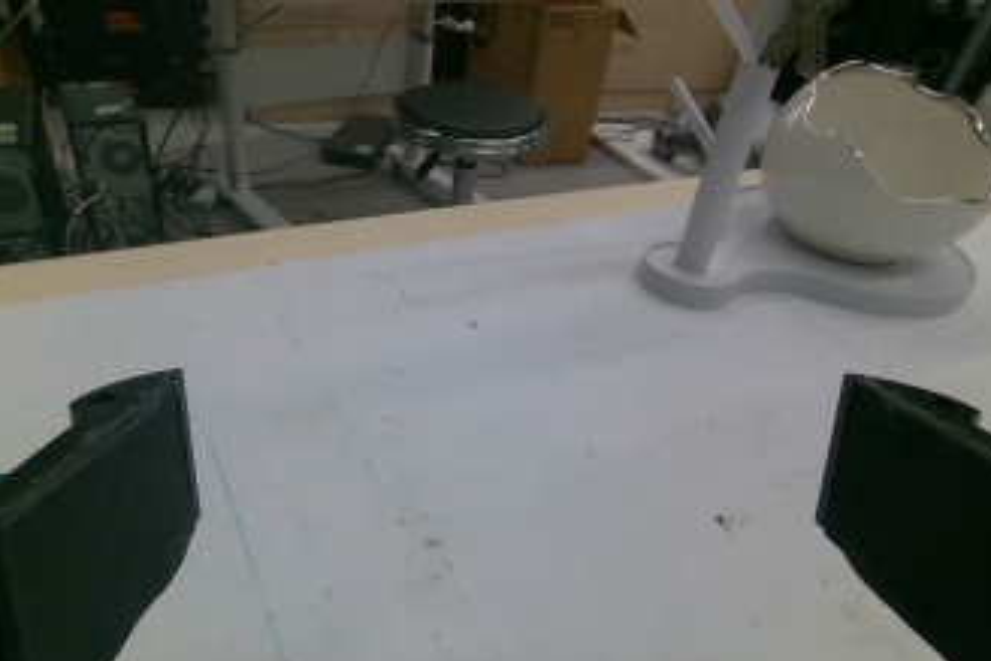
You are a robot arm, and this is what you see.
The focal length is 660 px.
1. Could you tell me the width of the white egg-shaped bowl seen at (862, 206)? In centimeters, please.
12.7
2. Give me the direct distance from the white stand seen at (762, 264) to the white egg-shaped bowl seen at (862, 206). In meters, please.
0.061
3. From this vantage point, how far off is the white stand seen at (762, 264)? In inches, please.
16.1
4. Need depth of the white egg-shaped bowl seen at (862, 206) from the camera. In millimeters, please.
383
